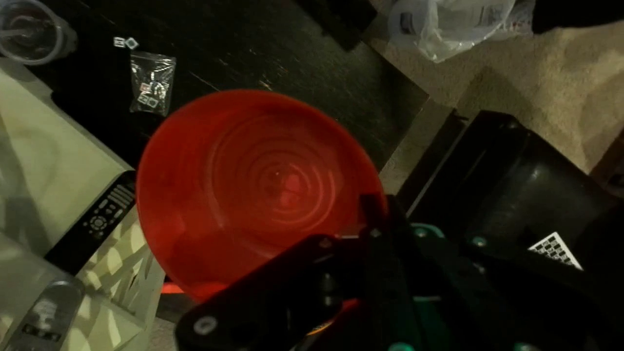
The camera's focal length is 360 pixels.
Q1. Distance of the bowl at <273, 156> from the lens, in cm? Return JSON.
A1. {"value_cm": 20.1}

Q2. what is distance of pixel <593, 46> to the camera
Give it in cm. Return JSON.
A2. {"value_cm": 143.8}

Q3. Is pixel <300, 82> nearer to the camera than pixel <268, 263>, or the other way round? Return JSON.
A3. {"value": "pixel <268, 263>"}

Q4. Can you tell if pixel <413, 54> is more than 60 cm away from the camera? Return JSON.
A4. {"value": true}

